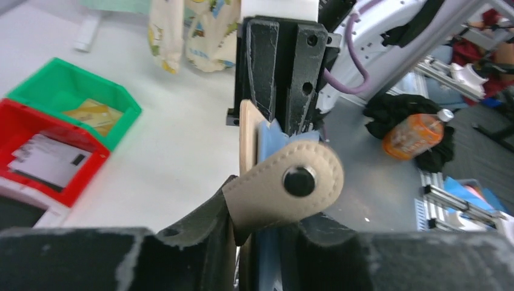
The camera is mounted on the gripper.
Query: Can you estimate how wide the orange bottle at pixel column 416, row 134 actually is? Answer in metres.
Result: 0.108 metres.
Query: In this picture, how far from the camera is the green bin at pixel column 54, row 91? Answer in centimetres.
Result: 53.3 centimetres.
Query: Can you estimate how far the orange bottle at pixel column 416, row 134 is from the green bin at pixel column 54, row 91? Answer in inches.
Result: 35.2 inches.
